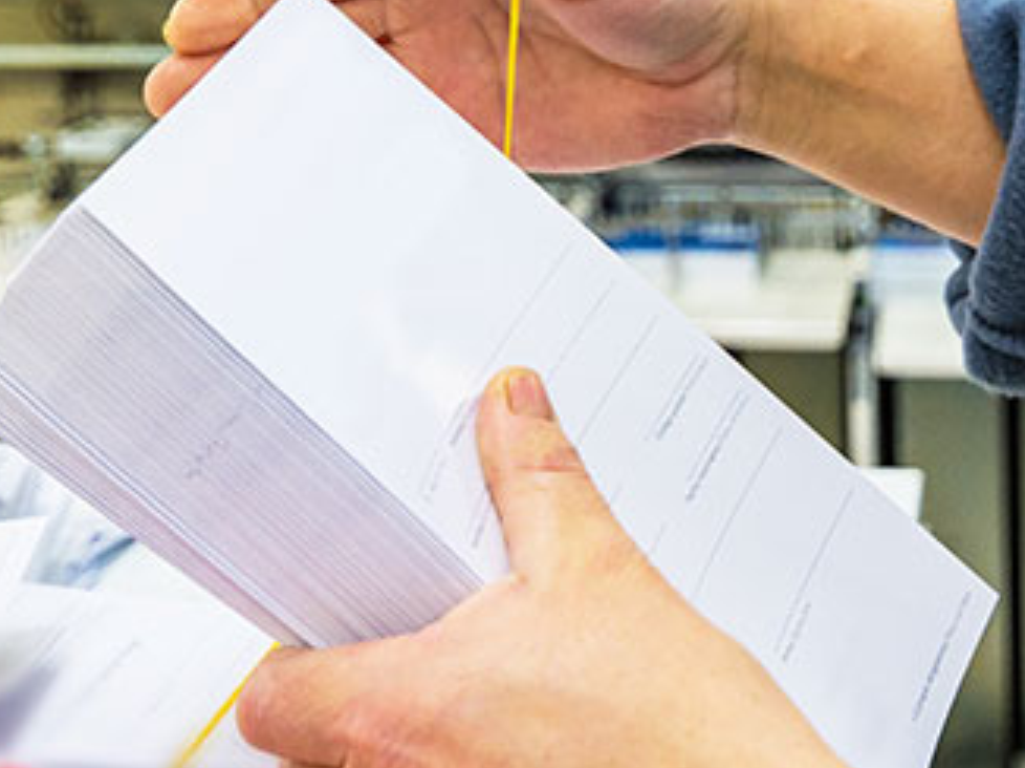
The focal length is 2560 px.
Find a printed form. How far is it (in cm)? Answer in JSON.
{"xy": [523, 281], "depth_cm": 63.3}
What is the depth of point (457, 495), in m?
0.58
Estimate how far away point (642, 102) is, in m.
0.84
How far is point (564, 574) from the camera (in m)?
0.58
